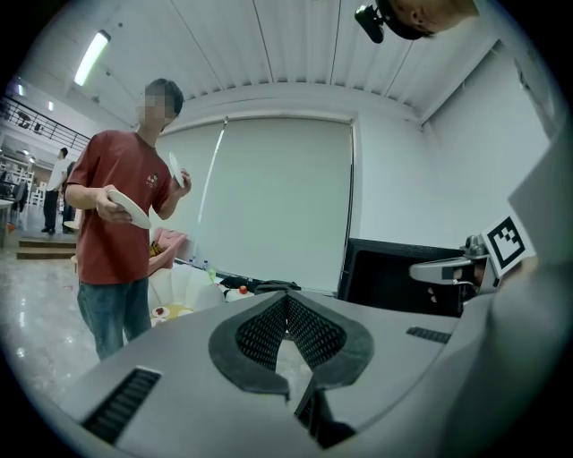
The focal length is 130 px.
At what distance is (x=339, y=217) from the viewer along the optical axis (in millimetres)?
1276

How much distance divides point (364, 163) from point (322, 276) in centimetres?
114.9

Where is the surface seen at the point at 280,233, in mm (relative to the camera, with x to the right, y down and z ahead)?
(-45, 73, 1323)

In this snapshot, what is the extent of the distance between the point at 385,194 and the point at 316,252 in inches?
32.86

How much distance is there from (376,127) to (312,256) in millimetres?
1531

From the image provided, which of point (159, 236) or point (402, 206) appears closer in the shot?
point (402, 206)

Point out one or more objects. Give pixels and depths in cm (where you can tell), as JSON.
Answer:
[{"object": "black fridge", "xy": [393, 273]}, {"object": "white plate", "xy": [130, 207]}, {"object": "floor", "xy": [37, 330]}, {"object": "white chair", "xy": [186, 285], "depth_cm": 100.5}, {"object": "person", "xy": [114, 237]}]

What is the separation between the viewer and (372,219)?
1029 mm

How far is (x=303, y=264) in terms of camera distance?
1.279 metres

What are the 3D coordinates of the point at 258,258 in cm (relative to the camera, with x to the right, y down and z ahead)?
(-27.0, 32.8, 132.8)

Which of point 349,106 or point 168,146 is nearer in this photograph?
point 349,106

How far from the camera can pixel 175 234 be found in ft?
4.346

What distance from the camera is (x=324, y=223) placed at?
1287mm

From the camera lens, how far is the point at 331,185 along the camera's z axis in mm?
1306

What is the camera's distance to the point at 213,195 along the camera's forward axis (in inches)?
56.27

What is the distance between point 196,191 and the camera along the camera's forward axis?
4.786ft

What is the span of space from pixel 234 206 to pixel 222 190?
0.251 metres
